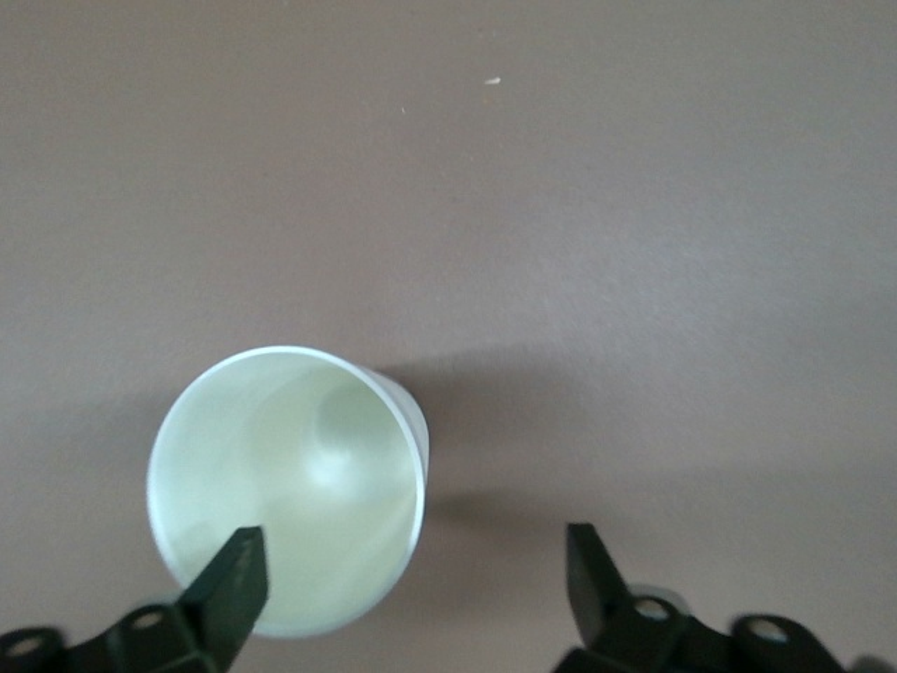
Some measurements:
The forward offset of the cup at [297, 442] from the gripper's fingertips along the approach axis is 2in.
For alignment with the cup at [297, 442], the direction of travel is left.
